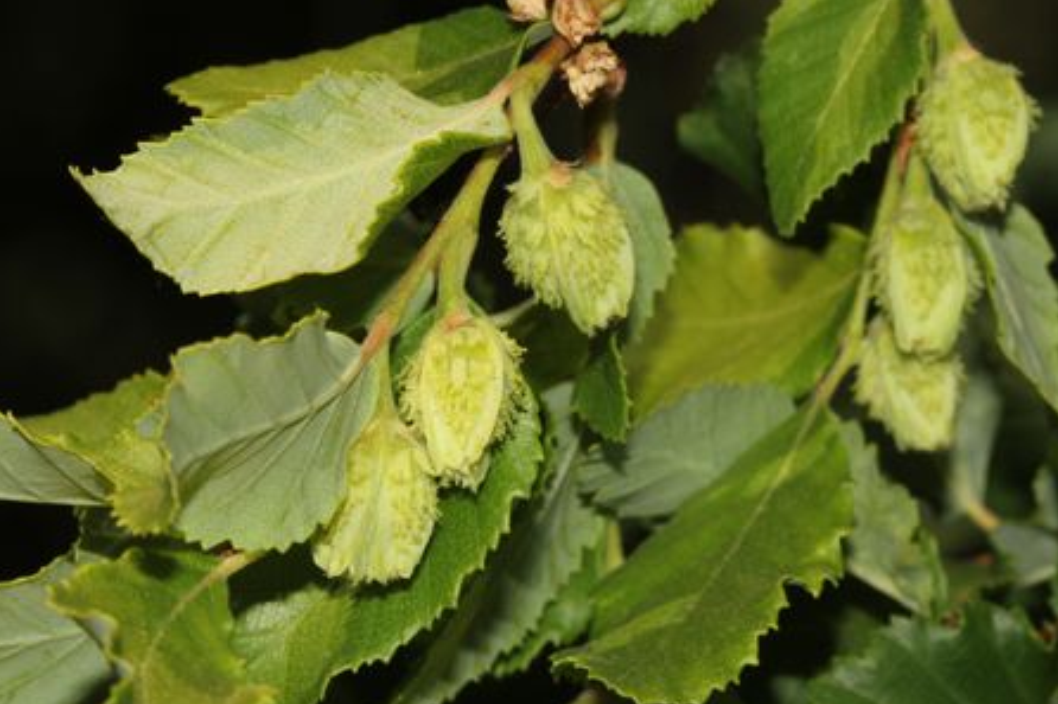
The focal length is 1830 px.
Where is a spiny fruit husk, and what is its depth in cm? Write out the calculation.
Location: (461, 394)
Edge pixels: (454, 484), (470, 314)
Apparent span = √((470 - 454)² + (484 - 314)²) = 171 px
Real span ≈ 1.3 cm
Distance = focal length × real span / apparent span = 1830 × 1.3 / 171 = 13.9 cm
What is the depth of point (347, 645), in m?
0.15
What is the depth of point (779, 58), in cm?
16.7
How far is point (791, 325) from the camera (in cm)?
19.5
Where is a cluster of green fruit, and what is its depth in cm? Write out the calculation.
Location: (938, 250)
Edge pixels: (895, 439), (980, 55)
Apparent span = √((980 - 895)² + (439 - 55)²) = 393 px
Real span ≈ 3.6 cm
Distance = focal length × real span / apparent span = 1830 × 3.6 / 393 = 16.8 cm
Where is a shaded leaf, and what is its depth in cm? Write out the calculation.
Location: (288, 183)
Edge pixels: (126, 231), (501, 117)
Apparent span = √((501 - 126)² + (231 - 117)²) = 392 px
Real span ≈ 3.0 cm
Distance = focal length × real span / apparent span = 1830 × 3.0 / 392 = 14.0 cm
